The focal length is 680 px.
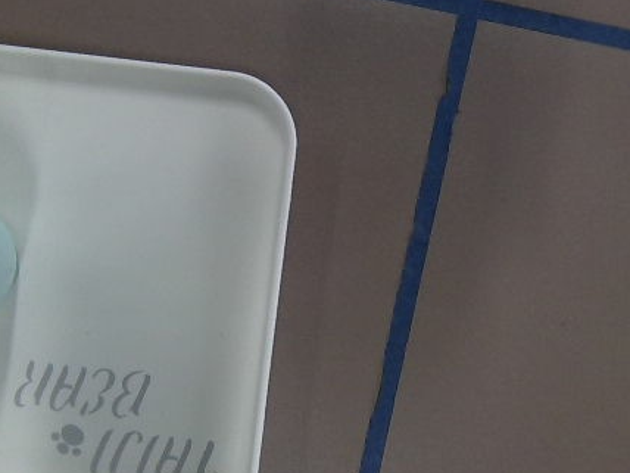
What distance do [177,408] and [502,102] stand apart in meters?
0.22

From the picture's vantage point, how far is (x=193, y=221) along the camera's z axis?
0.34 metres

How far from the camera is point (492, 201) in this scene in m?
0.34

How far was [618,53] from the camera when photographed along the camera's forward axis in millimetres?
341

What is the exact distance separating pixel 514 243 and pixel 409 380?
0.280ft

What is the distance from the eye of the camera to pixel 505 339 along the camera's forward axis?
0.34 meters

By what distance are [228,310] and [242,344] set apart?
0.71 inches

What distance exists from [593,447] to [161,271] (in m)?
0.23

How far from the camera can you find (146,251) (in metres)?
0.34

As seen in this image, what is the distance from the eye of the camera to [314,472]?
0.34 metres

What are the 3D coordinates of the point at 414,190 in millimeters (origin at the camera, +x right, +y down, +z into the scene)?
(49, -22, 338)

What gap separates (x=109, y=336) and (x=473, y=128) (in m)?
0.21

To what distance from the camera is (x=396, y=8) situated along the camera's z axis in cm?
33.9

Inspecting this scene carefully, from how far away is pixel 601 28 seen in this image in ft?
1.12

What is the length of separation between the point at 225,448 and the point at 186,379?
40 mm

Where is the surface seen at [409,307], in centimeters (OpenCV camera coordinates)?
(4.7, 3.5, 33.8)

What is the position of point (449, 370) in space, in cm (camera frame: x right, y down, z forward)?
(6.7, 6.7, 33.7)

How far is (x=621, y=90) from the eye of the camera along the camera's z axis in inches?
13.40
